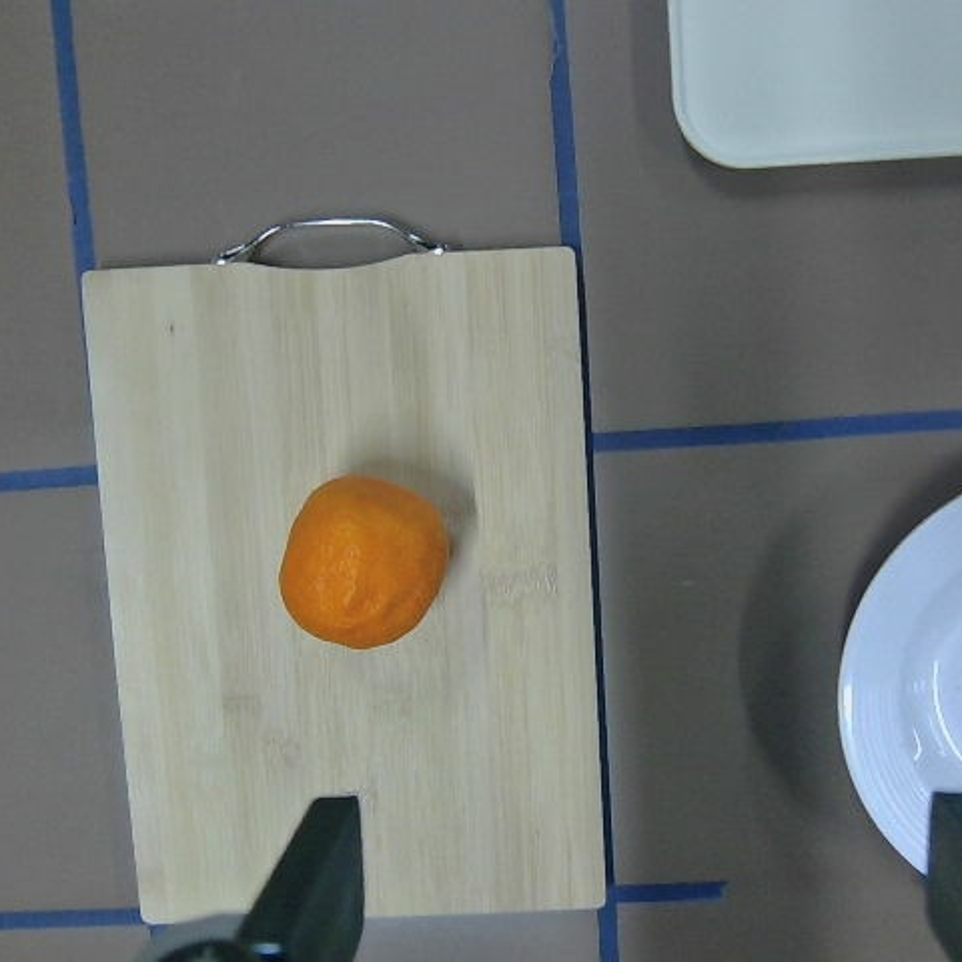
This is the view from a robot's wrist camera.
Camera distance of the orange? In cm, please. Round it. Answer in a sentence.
The orange lies at roughly 39 cm from the camera.

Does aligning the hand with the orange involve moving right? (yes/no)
no

